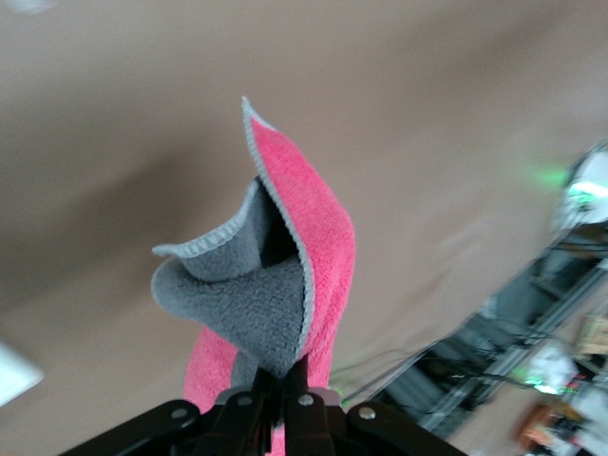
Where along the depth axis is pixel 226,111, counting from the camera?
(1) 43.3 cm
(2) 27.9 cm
(1)
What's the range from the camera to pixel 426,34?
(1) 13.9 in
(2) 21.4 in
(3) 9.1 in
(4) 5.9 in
(2)
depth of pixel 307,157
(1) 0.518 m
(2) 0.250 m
(1)
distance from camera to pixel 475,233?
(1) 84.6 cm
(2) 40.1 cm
(1)
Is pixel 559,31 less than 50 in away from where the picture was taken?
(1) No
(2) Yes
(2)
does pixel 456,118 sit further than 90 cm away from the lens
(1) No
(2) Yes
(1)
